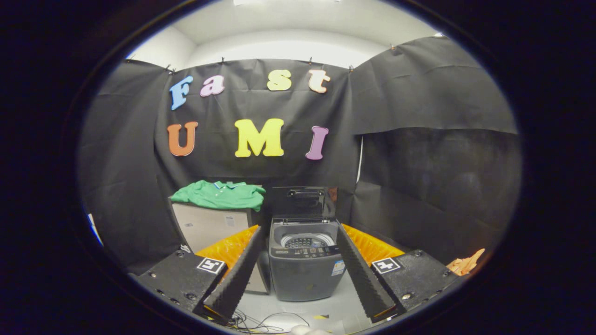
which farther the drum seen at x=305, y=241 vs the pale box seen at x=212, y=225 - the drum
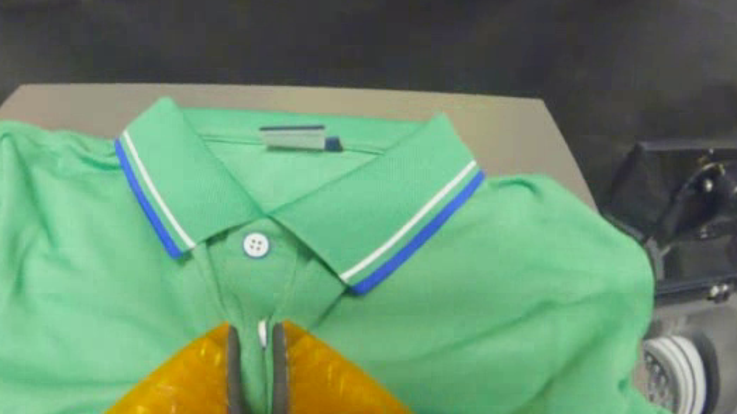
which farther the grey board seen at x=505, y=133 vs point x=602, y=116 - point x=602, y=116
